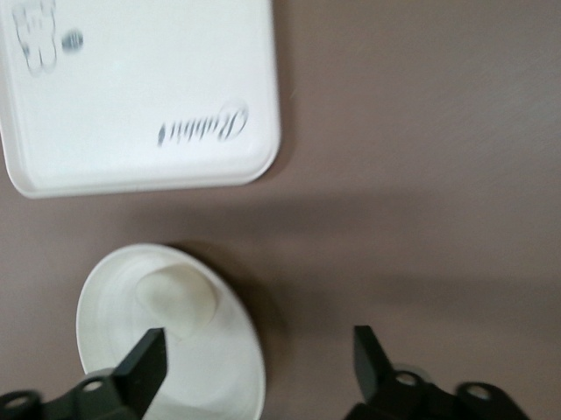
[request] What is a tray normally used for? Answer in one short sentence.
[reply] A tray is normally used for carrying or holding food and other items.
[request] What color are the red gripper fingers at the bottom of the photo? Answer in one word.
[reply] Black
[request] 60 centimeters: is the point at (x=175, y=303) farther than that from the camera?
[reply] no
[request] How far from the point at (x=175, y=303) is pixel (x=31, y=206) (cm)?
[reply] roughly 20.4 centimeters
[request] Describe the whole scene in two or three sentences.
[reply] A white tray with rounded corners and some printed drawings and lettering lies on a plain brownish surface. Below it is a round white dish with a pale, rounded object inside. Two black gripper fingers reach in from the bottom edge of the photo.
